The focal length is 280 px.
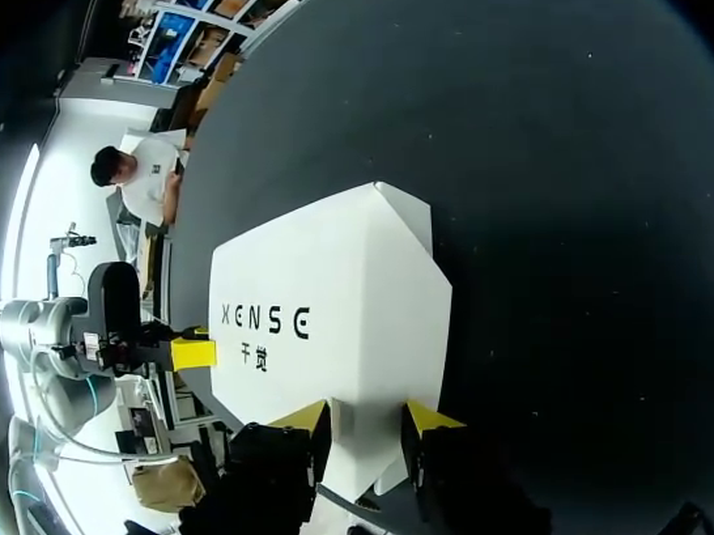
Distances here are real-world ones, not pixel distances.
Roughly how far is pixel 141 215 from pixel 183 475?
222.3 cm

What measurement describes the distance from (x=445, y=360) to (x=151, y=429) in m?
3.300

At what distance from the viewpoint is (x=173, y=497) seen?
1330 mm

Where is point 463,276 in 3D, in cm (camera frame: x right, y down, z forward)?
(5.1, 0.4, 12.5)

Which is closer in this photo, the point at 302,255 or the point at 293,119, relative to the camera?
the point at 302,255

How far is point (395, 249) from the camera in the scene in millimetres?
107

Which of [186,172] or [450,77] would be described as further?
[186,172]

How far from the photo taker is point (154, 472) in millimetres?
1423

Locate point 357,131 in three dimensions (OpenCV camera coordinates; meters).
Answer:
(0.000, -0.100, 0.184)

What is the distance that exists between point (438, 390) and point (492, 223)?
84 mm

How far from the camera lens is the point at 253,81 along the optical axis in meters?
0.374

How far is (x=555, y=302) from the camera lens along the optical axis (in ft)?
0.309

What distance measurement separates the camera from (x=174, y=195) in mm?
1198

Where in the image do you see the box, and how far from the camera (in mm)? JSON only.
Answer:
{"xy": [330, 302], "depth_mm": 111}

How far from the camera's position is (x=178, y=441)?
73.57 inches

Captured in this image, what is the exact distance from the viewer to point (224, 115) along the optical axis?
45.1 cm

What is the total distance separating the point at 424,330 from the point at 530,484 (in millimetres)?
100

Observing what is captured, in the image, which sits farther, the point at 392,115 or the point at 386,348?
the point at 392,115
